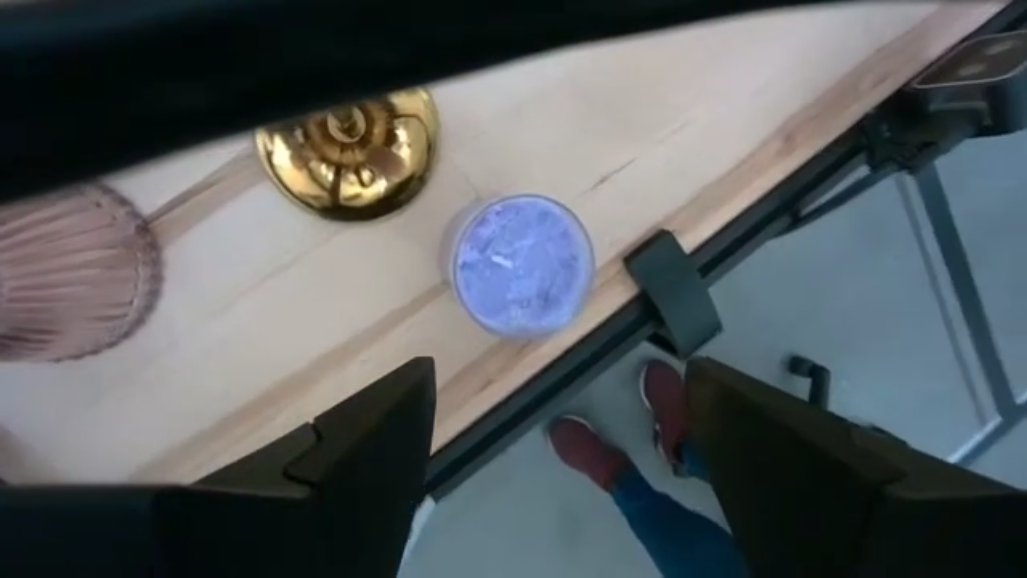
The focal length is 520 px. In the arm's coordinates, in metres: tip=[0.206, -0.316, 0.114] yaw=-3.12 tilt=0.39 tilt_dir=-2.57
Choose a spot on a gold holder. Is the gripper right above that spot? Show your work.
Gold holder: pixel (347, 158)
Where the gripper would land: (470, 316)
Error right in the picture ≈ -0.039 m
Error up in the picture ≈ 0.057 m
Picture right, in the arm's axes = (cos(yaw), sin(yaw)) = (cos(-3.12), sin(-3.12)) = (-1.000, -0.022)
Picture up, in the arm's axes = (-sin(yaw), cos(yaw)) = (0.022, -1.000)
Move = error right × picture right + error up × picture up = -0.039 × (-1.000, -0.022) + 0.057 × (0.022, -1.000) = (0.040, -0.056) m
Goal = tip + move = (0.206, -0.316) + (0.040, -0.056) = (0.246, -0.372) m
Distance to move = √(0.040² + (-0.056)²) = 0.069 m
Lined up (within 0.02 m)? 0.069 ≥ 0.02, so no
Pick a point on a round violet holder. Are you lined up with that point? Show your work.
Round violet holder: pixel (519, 265)
Where the gripper would land: (470, 316)
Error right in the picture ≈ 0.017 m
Error up in the picture ≈ 0.018 m
Picture right, in the arm's axes = (cos(yaw), sin(yaw)) = (cos(-3.12), sin(-3.12)) = (-1.000, -0.022)
Picture up, in the arm's axes = (-sin(yaw), cos(yaw)) = (0.022, -1.000)
Move = error right × picture right + error up × picture up = 0.017 × (-1.000, -0.022) + 0.018 × (0.022, -1.000) = (-0.017, -0.018) m
Goal = tip + move = (0.206, -0.316) + (-0.017, -0.018) = (0.189, -0.334) m
Distance to move = √((-0.017)² + (-0.018)²) = 0.025 m
Lined up (within 0.02 m)? 0.025 ≥ 0.02, so no
